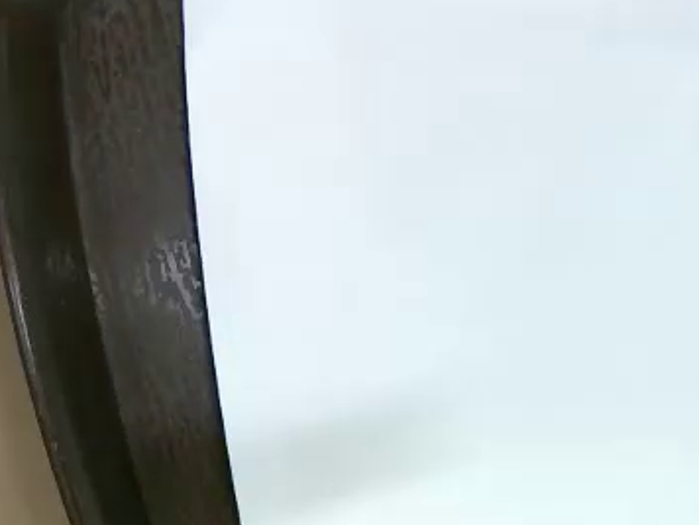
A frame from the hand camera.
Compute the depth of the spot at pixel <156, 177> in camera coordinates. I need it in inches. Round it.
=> 7 in
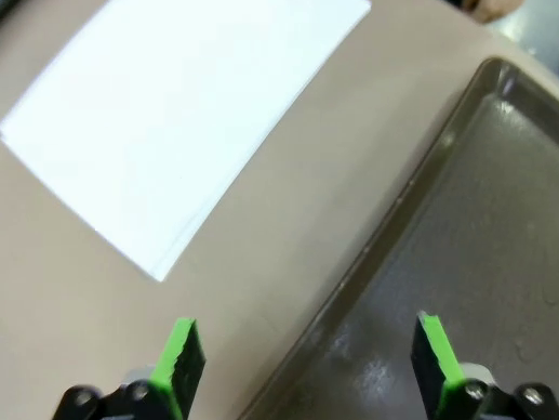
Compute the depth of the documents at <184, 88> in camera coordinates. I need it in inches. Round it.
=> 12 in
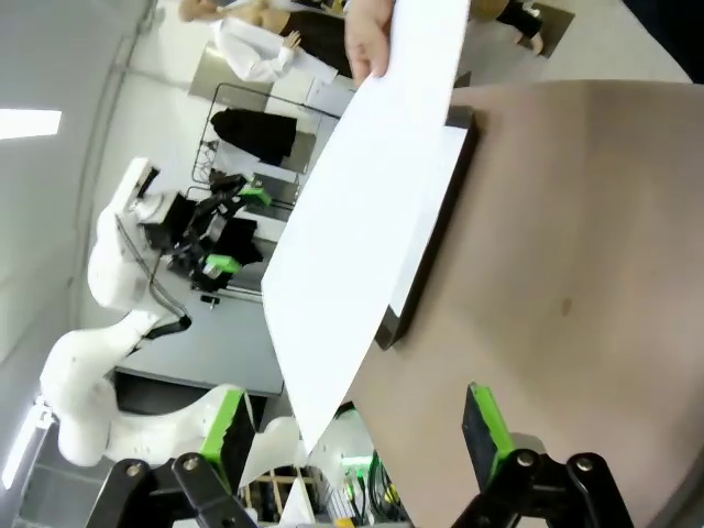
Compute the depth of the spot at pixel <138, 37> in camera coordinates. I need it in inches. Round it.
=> 130 in
